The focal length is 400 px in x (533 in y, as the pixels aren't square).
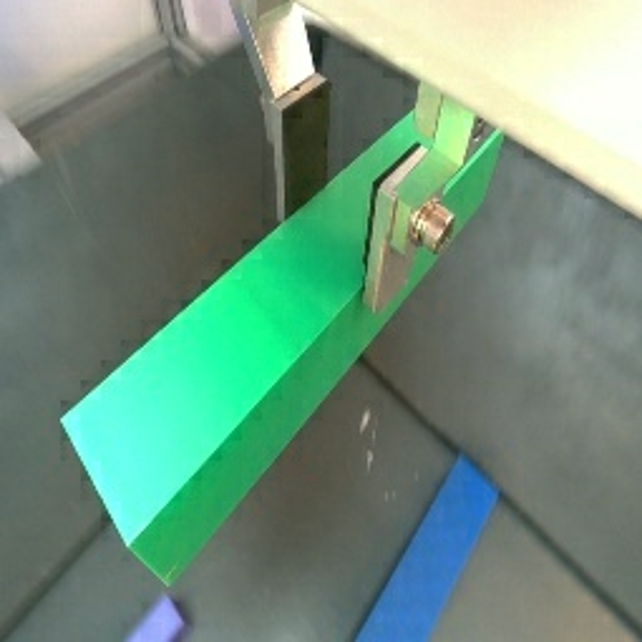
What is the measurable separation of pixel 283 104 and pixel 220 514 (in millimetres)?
120

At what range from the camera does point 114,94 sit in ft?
2.307

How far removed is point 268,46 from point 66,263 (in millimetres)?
248

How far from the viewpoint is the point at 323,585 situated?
1.044 feet

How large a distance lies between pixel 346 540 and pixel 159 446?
0.247 metres

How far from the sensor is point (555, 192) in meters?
0.322

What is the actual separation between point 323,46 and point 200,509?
0.417m

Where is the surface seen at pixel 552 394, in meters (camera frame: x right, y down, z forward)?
(0.196, 0.046, 0.334)

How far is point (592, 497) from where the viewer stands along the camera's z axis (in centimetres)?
32.2

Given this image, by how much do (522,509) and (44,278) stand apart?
16.54 inches

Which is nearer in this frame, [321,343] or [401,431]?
[321,343]

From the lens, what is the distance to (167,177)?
35.0 cm

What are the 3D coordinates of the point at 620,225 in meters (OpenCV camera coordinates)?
(0.230, -0.055, 0.303)

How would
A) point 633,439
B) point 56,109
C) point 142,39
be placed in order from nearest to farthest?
1. point 633,439
2. point 56,109
3. point 142,39

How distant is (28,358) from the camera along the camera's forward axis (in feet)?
0.962

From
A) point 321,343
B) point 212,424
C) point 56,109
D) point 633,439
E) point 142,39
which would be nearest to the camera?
point 212,424

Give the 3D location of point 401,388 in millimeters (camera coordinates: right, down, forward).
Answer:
(79, 50, 390)

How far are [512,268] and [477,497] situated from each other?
149 millimetres

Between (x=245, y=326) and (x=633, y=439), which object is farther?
(x=633, y=439)

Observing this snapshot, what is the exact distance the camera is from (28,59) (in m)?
0.643

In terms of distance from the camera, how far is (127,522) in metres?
0.115

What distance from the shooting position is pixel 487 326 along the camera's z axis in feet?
1.172

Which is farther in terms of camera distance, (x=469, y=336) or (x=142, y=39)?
(x=142, y=39)
